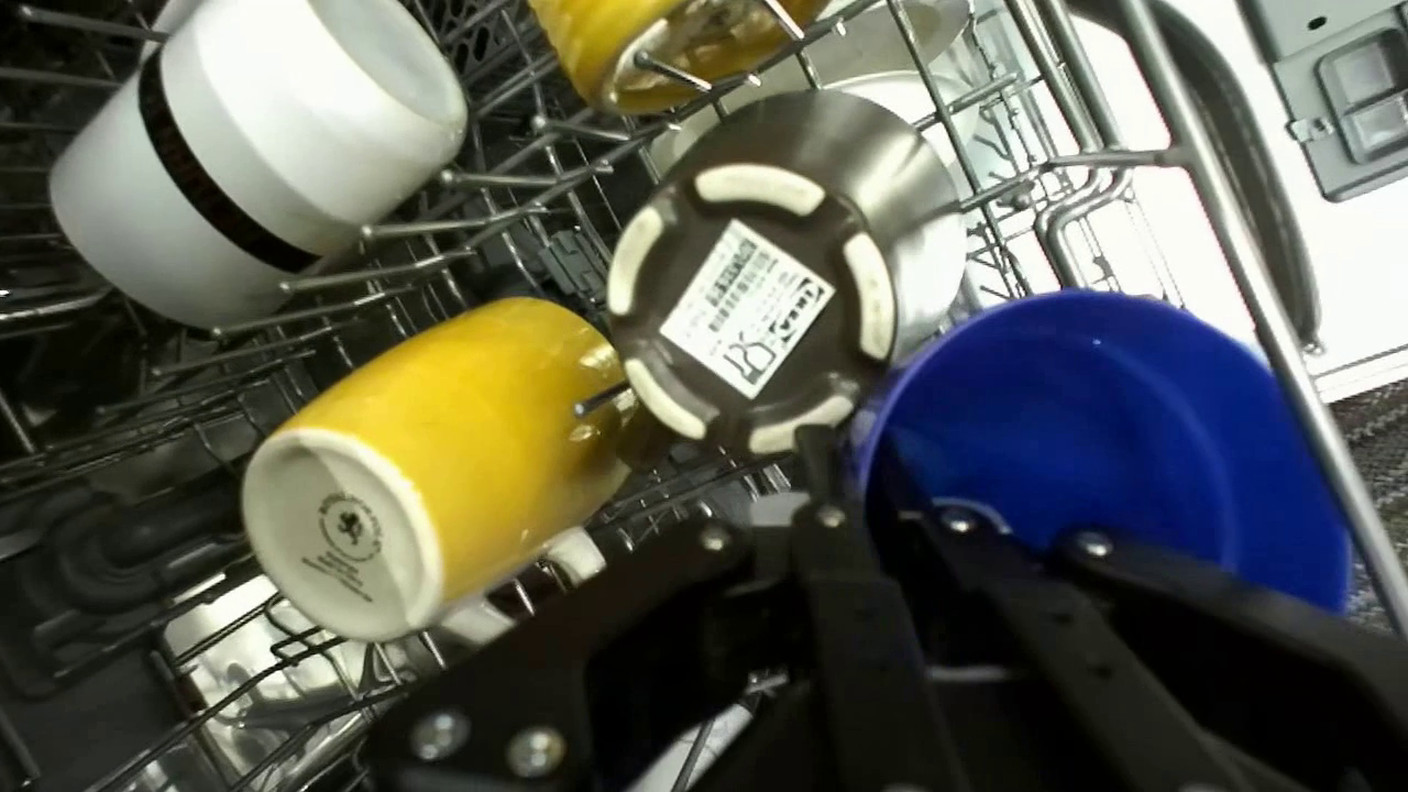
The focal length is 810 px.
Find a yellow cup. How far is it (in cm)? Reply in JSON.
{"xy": [441, 462], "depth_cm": 19.3}
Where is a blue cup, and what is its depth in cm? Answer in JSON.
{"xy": [1111, 429], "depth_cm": 17.7}
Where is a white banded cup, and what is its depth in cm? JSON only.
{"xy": [263, 154], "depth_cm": 23.9}
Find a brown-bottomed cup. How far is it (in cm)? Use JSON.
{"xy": [759, 319], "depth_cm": 16.9}
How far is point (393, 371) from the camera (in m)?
0.22
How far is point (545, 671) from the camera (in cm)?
9.1
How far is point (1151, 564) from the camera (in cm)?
11.4
